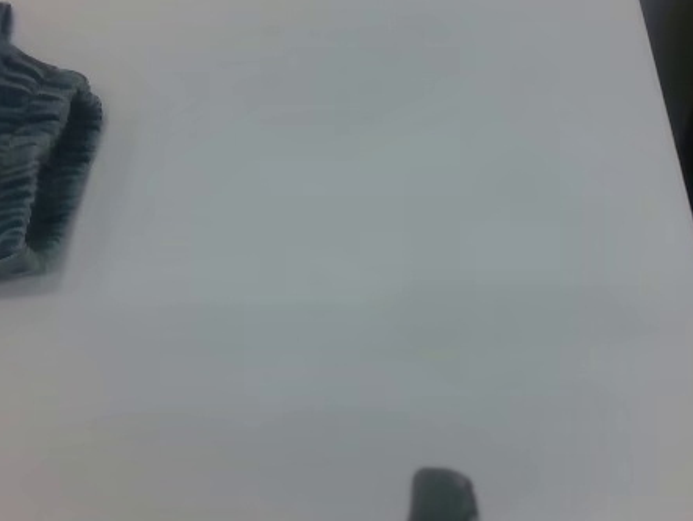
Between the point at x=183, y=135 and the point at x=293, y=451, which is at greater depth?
the point at x=183, y=135
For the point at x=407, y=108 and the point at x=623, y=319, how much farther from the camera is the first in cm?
8.3 centimetres
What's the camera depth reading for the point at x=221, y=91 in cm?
56.3 centimetres
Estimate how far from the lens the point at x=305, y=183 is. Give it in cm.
52.1 centimetres
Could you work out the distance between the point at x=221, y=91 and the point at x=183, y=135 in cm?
4.0 centimetres
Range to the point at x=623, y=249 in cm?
49.6 centimetres
